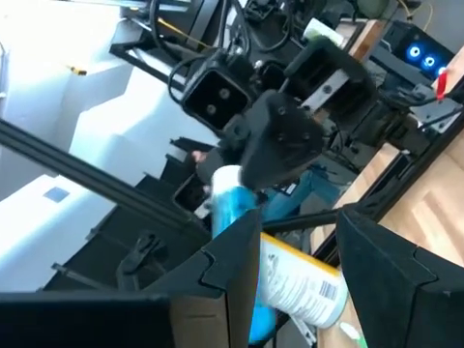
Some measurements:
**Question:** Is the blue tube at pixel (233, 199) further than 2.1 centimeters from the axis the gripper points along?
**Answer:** Yes.

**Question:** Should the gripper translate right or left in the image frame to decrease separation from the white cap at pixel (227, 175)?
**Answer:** left

